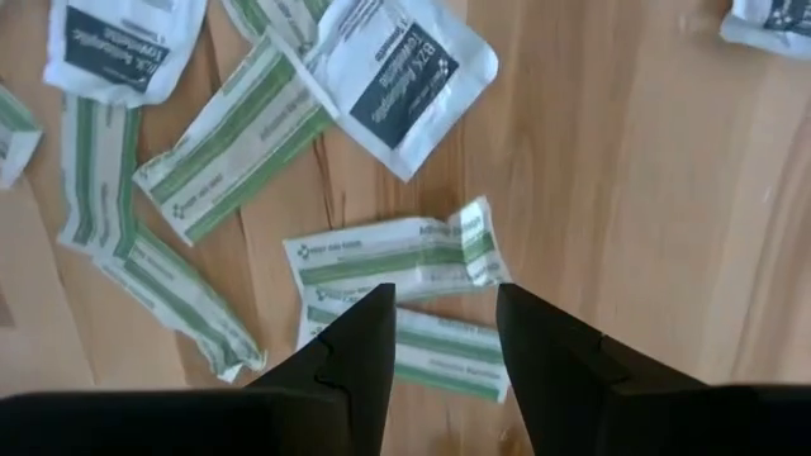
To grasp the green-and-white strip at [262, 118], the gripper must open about 3.4 cm.
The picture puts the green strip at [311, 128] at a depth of 14.5 cm.
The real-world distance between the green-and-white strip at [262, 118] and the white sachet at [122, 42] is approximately 5.7 cm.
